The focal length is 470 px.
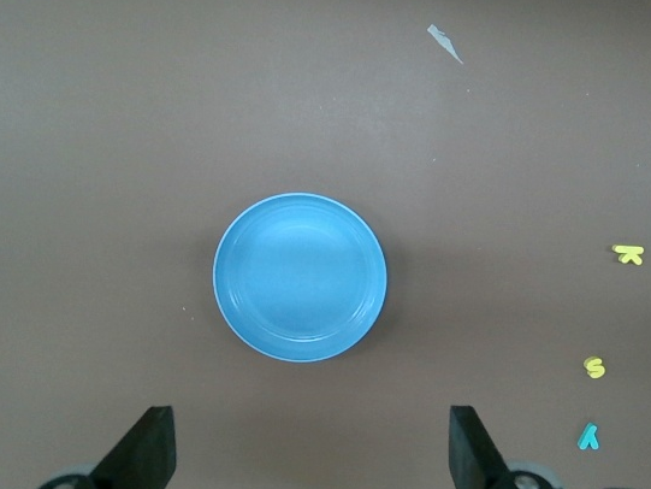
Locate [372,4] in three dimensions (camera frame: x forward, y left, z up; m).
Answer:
(0.504, -0.051, 0.263)

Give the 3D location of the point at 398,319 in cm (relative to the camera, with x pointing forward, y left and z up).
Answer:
(55.9, -8.8, -9.0)

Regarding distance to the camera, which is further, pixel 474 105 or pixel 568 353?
pixel 568 353

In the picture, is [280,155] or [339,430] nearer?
[280,155]

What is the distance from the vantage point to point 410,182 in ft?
1.749

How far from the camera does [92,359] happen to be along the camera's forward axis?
1.926 ft

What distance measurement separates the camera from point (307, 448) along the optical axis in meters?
0.591

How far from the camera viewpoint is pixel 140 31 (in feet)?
1.712

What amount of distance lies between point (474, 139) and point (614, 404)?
372 mm

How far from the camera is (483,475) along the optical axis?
11.3 cm

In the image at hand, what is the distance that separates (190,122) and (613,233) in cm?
50.5

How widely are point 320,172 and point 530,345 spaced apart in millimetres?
326

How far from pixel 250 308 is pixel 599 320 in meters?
0.419

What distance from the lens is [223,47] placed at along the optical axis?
52.0cm

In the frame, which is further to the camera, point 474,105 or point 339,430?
point 339,430

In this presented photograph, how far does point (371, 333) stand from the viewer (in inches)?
22.16

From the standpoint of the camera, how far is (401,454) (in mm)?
586

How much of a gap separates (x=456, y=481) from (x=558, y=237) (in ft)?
1.519

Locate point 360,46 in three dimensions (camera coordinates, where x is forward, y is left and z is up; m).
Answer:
(0.512, -0.039, 0.219)

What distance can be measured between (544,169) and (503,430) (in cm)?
32.4

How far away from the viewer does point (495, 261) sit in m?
0.542
